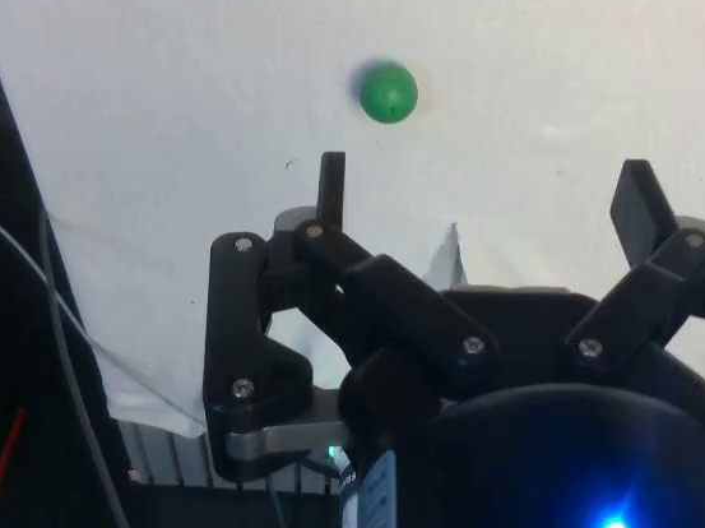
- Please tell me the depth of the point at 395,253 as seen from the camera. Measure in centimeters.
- From where the picture was taken, the point at 395,253 is about 71.5cm away.
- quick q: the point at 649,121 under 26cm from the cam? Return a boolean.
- false
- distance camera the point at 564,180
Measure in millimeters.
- The z-distance from the camera to the point at 564,180 is 647mm.
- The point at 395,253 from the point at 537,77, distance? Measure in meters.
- The vector from the point at 395,253 to the point at 537,77 has a length of 0.209m.
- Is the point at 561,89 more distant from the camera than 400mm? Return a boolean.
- true
